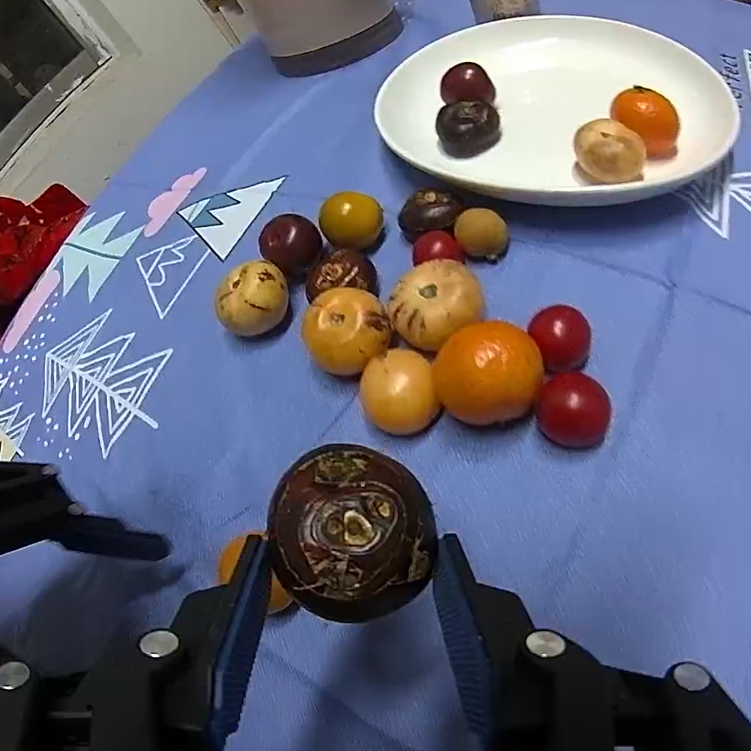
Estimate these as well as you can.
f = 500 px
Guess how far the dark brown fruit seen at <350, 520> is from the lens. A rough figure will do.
The depth is 11 cm.
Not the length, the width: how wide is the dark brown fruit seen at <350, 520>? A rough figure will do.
roughly 4 cm
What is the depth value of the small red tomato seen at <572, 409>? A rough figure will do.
About 19 cm from the camera.
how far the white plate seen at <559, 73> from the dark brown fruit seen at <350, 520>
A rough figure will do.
I get 39 cm.
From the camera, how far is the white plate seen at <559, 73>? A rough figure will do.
Roughly 30 cm from the viewpoint.
